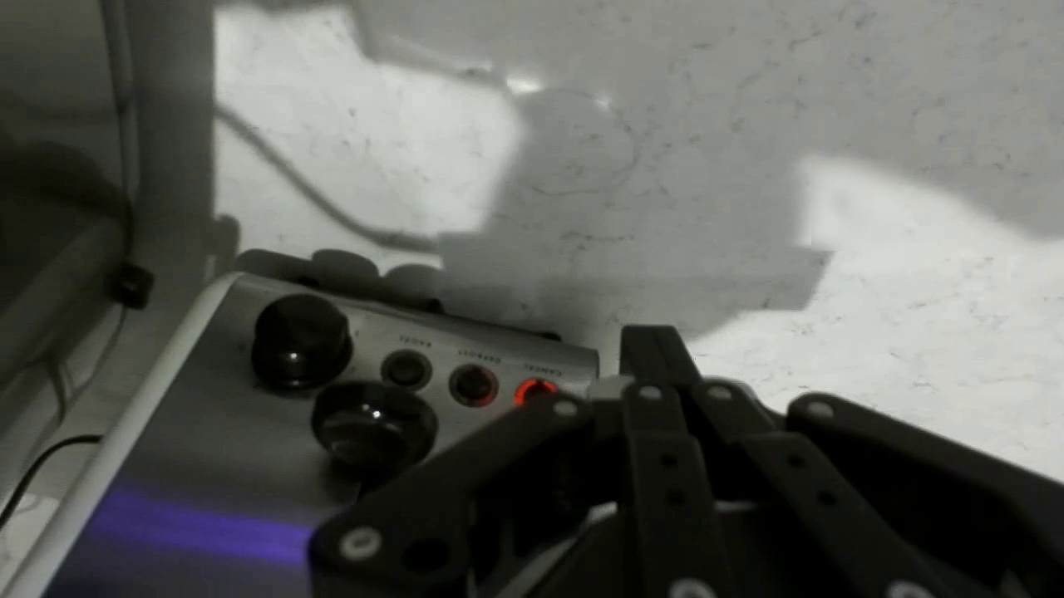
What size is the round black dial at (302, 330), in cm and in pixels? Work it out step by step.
Real span ~ 3.0 cm
Endpoints: (302, 294), (302, 391)
Span in pixels = 391 - 294 = 97 px
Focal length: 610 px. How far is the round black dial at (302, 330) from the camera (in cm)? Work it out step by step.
Depth = focal length * real span / span in pixels = 610 * 3.0 / 97 = 18.9 cm
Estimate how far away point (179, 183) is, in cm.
21.4
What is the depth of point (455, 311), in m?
0.248
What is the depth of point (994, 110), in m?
0.163
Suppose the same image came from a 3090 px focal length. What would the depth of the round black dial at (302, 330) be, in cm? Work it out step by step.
Depth = focal length * real span / span in pixels = 3090 * 3.0 / 97 = 95.6 cm
